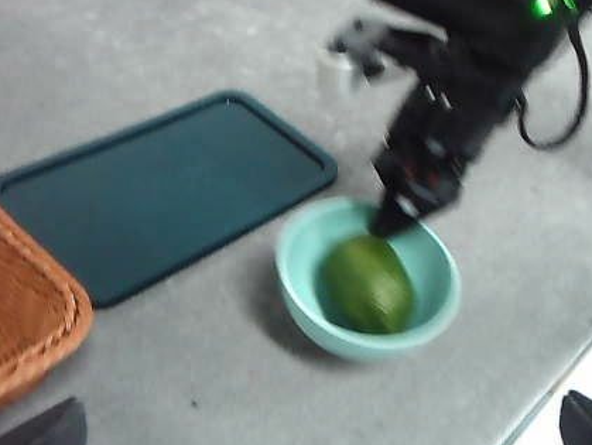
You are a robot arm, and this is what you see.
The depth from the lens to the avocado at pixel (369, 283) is 44.4 cm.
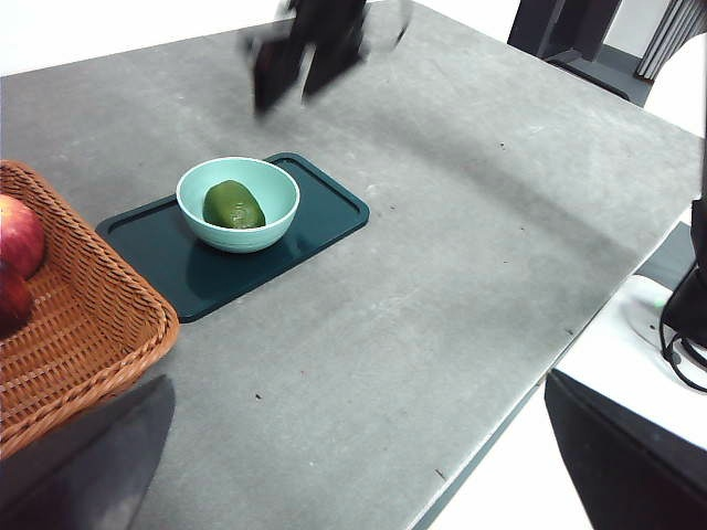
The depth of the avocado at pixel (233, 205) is 51.4 cm.
